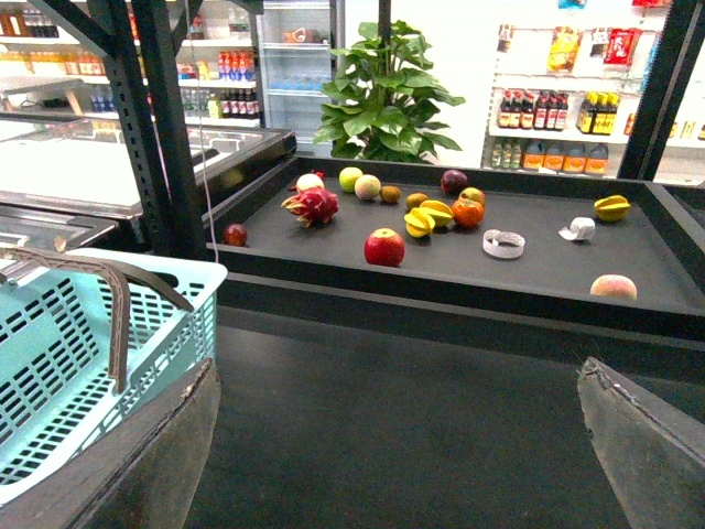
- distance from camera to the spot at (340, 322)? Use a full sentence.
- The spot at (340, 322) has a depth from the camera of 0.816 m.
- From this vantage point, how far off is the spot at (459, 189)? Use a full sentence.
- Seen from the camera, the spot at (459, 189) lies at a depth of 1.360 m.
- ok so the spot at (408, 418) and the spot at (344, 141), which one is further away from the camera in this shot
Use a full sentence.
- Depth comparison of the spot at (408, 418) and the spot at (344, 141): the farther is the spot at (344, 141).
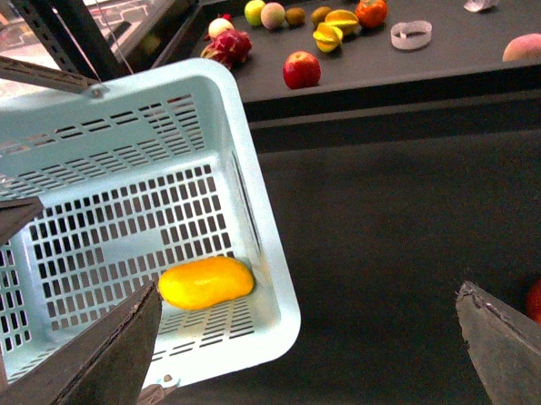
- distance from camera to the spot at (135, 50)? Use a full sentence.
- The spot at (135, 50) has a depth from the camera of 1.028 m.
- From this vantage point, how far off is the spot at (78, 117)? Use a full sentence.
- Seen from the camera, the spot at (78, 117) lies at a depth of 0.331 m.
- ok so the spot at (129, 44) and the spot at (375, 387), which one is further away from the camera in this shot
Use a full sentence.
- Depth comparison of the spot at (129, 44) and the spot at (375, 387): the farther is the spot at (129, 44).
